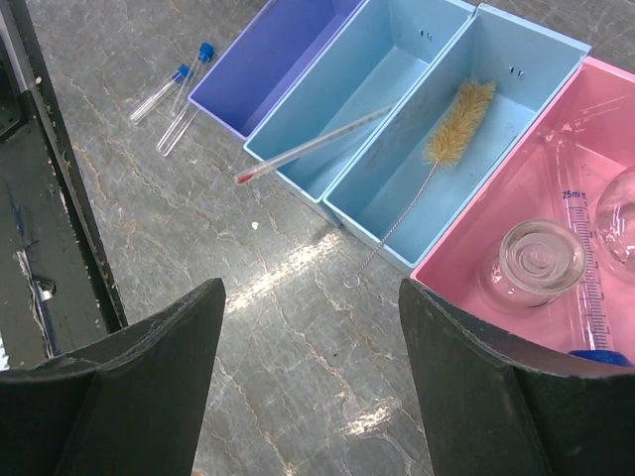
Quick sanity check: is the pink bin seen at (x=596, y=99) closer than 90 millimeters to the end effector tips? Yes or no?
no
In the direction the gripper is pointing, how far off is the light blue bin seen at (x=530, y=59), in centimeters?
17.5 centimeters
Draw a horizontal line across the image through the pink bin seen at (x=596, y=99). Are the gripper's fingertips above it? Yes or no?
no
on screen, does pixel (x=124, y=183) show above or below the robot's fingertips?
above
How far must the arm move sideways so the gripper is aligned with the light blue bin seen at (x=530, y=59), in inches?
right by 5.8 inches
